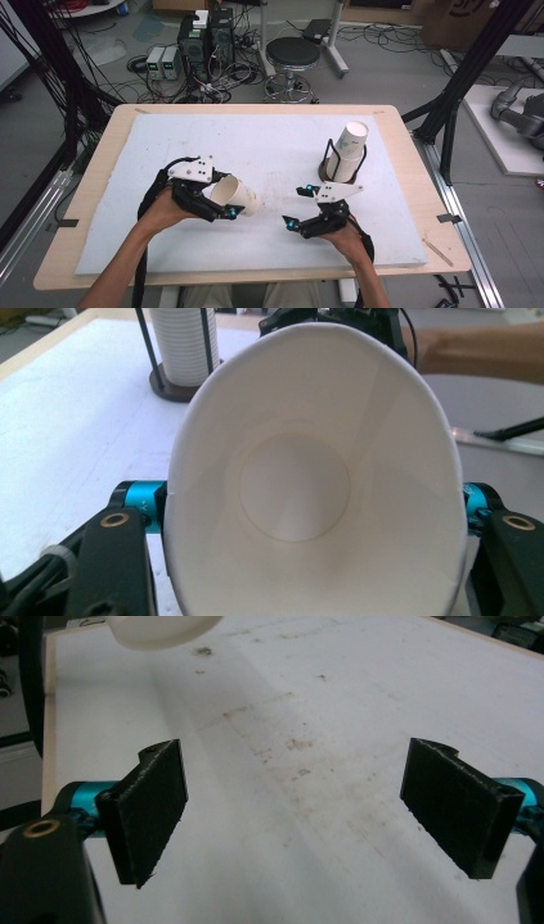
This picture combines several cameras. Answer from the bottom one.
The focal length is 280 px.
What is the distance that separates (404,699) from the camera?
27.0cm

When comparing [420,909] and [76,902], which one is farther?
[420,909]

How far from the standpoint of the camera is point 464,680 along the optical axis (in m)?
0.29

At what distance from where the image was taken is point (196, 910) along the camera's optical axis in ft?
0.46

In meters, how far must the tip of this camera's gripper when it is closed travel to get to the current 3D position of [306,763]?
0.10

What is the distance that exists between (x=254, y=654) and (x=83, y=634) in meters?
0.27

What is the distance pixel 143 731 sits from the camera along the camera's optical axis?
0.24 metres

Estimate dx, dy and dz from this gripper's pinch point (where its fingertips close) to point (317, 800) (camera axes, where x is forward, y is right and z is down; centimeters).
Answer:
(7.5, 2.2, 1.4)

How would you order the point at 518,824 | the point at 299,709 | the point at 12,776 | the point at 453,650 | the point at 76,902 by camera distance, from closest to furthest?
the point at 76,902 < the point at 518,824 < the point at 299,709 < the point at 453,650 < the point at 12,776

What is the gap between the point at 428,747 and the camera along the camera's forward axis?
0.09 metres

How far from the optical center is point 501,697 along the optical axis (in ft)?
0.89

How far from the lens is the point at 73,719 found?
0.26m

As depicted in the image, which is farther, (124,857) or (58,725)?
(58,725)

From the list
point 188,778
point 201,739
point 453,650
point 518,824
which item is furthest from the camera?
point 453,650

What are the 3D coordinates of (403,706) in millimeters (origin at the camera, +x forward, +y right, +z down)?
(262, 124, -59)

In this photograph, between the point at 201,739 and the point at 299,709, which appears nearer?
the point at 201,739

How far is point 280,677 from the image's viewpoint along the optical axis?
0.999ft

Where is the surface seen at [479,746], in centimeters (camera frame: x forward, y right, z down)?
(22.2, 16.7, -1.9)

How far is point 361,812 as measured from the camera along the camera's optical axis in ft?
0.59

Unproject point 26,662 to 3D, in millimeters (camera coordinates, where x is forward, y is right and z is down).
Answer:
(258, -228, -99)

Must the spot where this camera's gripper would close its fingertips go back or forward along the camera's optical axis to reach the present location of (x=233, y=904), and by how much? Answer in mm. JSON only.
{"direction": "forward", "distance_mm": 31}

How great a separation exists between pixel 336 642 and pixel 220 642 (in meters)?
0.15

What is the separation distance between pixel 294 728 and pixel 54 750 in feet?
0.66

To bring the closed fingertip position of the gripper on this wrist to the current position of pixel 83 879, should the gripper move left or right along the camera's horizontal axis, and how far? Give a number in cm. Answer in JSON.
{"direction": "left", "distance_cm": 4.3}

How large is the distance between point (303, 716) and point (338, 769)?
69 mm

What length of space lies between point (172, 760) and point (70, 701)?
0.26m

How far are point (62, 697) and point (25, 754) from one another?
53.08 inches
